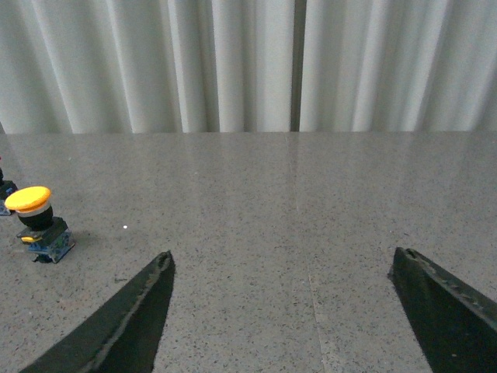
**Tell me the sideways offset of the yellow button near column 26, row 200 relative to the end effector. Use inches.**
left 8.7 inches

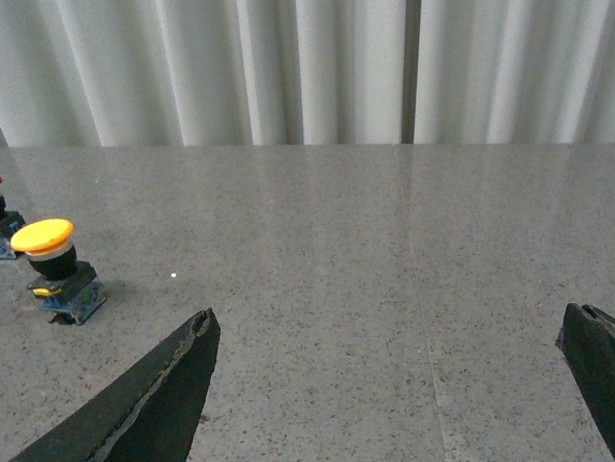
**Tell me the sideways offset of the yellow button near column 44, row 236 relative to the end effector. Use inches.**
left 8.6 inches

